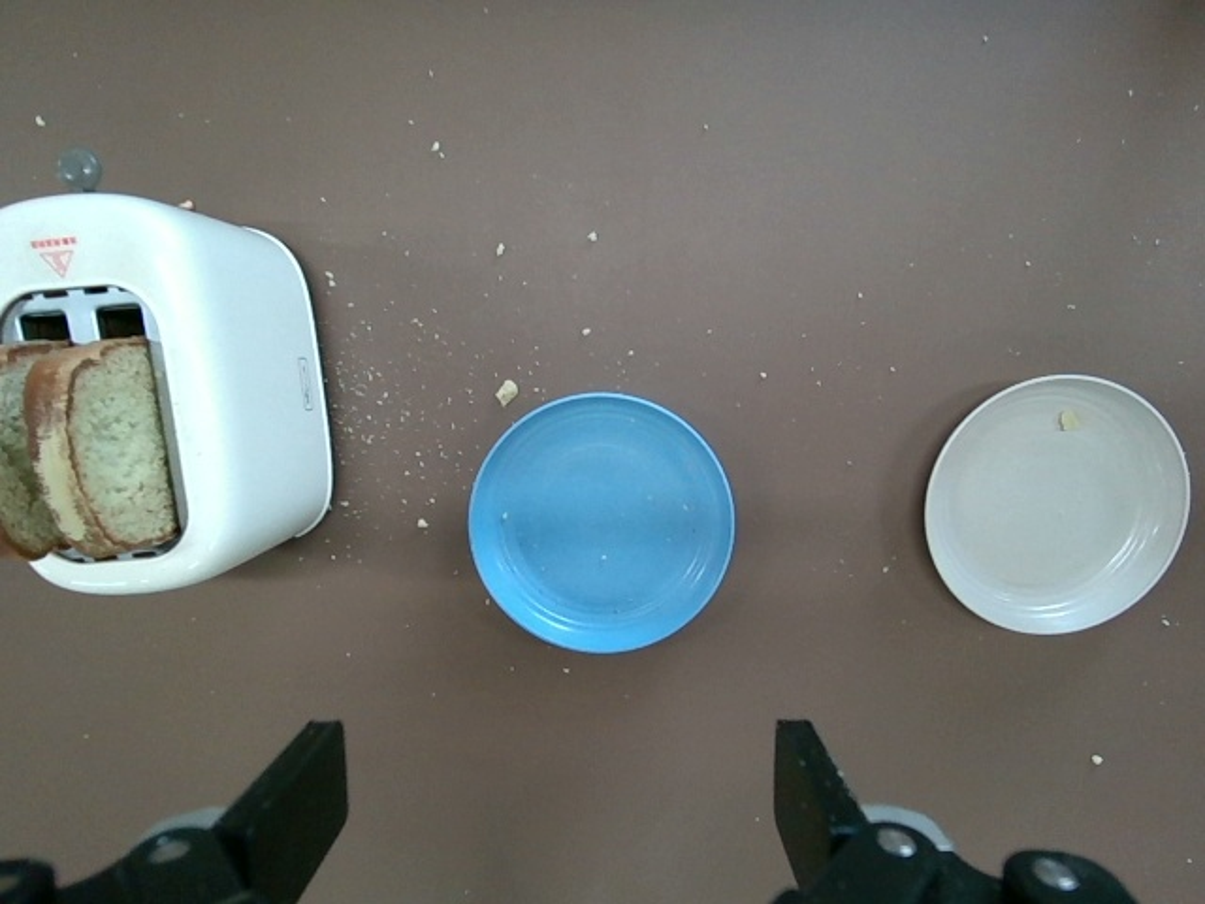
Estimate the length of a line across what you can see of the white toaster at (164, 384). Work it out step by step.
Real size ~ 21.2 cm
Opposite edges: (138, 198), (193, 582)
Size in pixels = sqrt((193 - 138)**2 + (582 - 198)**2) = 388 px
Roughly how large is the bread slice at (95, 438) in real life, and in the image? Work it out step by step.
Real size ~ 10.4 cm
Opposite edges: (80, 346), (115, 554)
Size in pixels = sqrt((115 - 80)**2 + (554 - 346)**2) = 211 px
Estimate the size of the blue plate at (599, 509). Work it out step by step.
Real size ~ 19.7 cm
Opposite edges: (469, 523), (733, 523)
Size in pixels = 733 - 469 = 264 px
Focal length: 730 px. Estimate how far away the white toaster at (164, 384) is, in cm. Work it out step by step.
Distance = focal length * real size / size in pixels = 730 * 21.2 / 388 = 39.9 cm
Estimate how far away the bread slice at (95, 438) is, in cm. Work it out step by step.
Distance = focal length * real size / size in pixels = 730 * 10.4 / 211 = 36.0 cm
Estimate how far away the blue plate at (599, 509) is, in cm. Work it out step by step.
Distance = focal length * real size / size in pixels = 730 * 19.7 / 264 = 54.5 cm
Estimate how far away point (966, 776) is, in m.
0.590
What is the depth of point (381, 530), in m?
0.568
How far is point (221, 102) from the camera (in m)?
0.525
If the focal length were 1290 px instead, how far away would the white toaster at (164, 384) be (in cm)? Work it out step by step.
Distance = focal length * real size / size in pixels = 1290 * 21.2 / 388 = 70.5 cm
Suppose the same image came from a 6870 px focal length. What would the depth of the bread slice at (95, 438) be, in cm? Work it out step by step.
Distance = focal length * real size / size in pixels = 6870 * 10.4 / 211 = 338.6 cm
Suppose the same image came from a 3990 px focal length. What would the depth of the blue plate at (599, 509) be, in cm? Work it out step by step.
Distance = focal length * real size / size in pixels = 3990 * 19.7 / 264 = 297.7 cm
